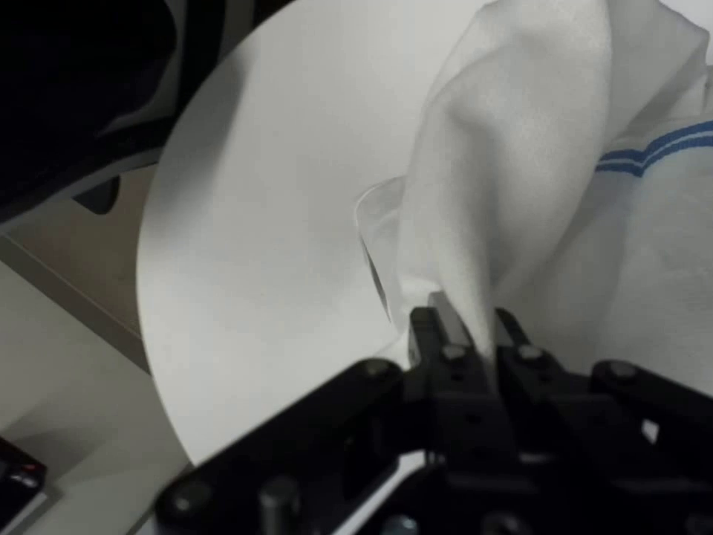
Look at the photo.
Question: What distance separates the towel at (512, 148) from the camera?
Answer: Approx. 18cm.

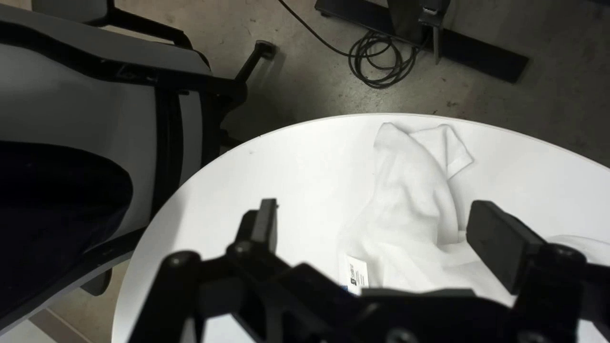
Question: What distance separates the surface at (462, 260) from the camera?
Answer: Approx. 36cm.

